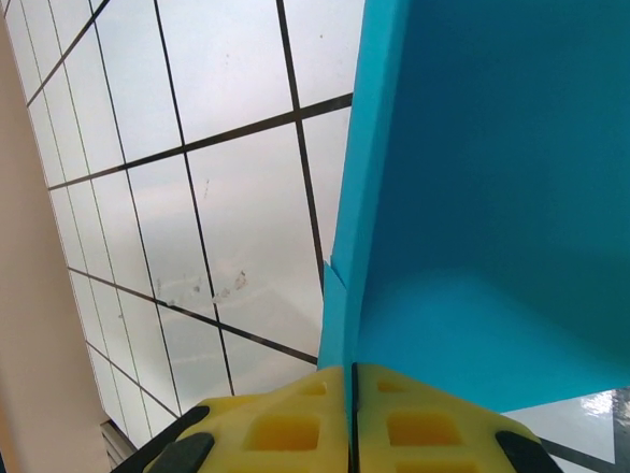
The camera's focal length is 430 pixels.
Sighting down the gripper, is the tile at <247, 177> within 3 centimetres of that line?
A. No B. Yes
A
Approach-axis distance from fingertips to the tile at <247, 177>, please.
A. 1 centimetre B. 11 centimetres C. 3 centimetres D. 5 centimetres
B
